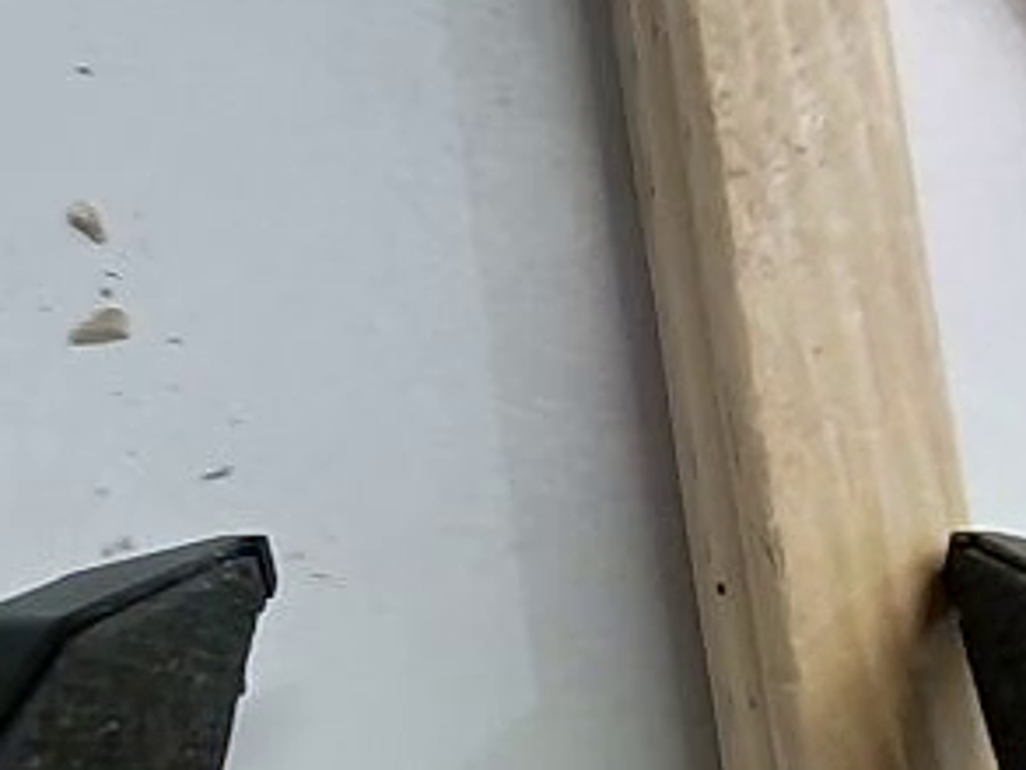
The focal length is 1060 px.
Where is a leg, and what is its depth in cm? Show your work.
Position in the image: (807, 460)
Opposite edges: (675, 447), (948, 403)
Apparent span = √((948 − 675)² + (447 − 403)²) = 277 px
True span ≈ 2.9 cm
Distance from the camera = focal length × true span / apparent span = 1060 × 2.9 / 277 = 11.1 cm
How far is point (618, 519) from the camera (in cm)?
12.0
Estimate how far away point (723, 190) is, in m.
0.107
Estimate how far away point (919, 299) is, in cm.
10.8
